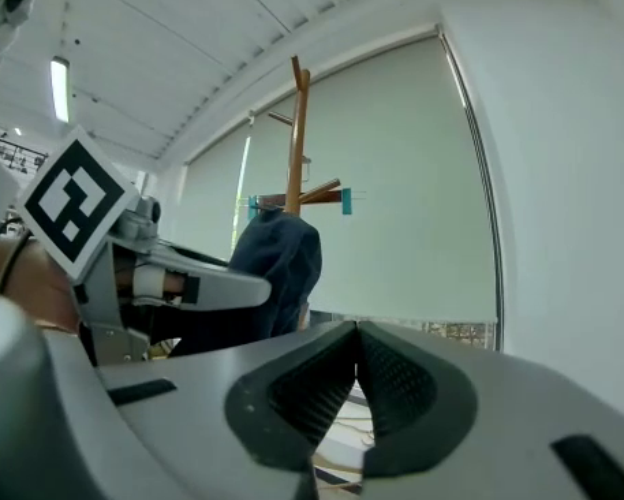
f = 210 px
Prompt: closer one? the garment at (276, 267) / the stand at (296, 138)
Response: the garment

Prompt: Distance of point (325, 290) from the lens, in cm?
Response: 109.9 cm

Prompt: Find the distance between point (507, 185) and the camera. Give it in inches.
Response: 17.2 in

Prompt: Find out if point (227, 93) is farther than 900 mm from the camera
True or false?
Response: true

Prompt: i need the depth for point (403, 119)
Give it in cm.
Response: 87.2 cm

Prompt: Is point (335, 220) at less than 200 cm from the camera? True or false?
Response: true

